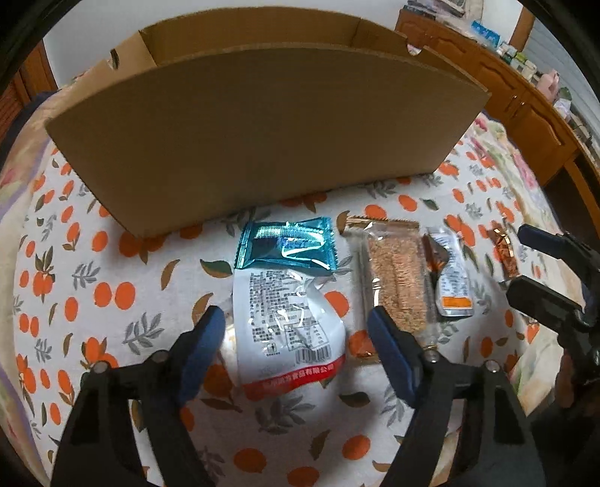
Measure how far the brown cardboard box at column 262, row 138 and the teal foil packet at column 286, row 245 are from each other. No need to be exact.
approximately 7 cm
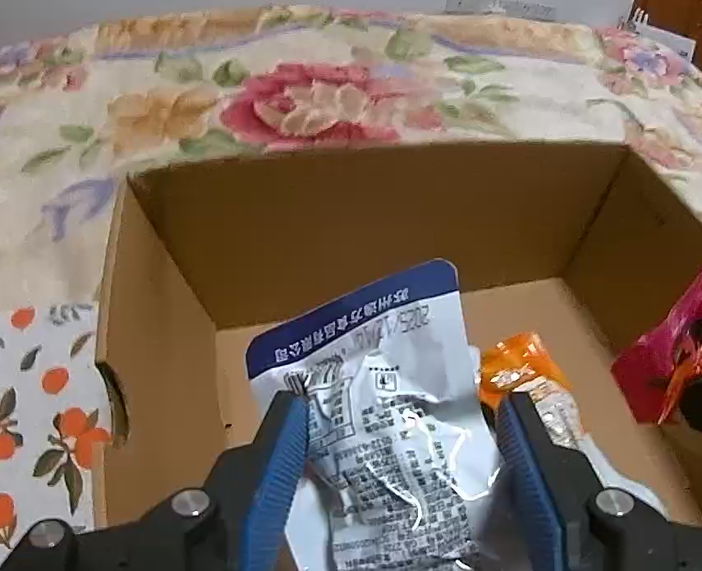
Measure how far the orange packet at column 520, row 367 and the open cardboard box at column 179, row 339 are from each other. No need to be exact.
approximately 20 cm
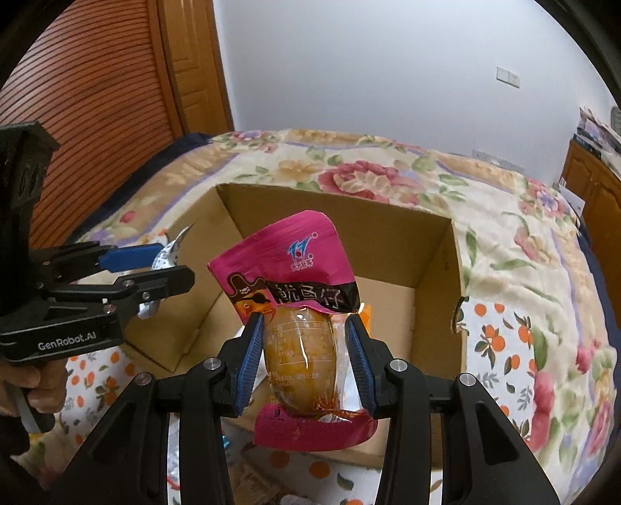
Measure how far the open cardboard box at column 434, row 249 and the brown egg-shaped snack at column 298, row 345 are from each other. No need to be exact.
approximately 23 cm
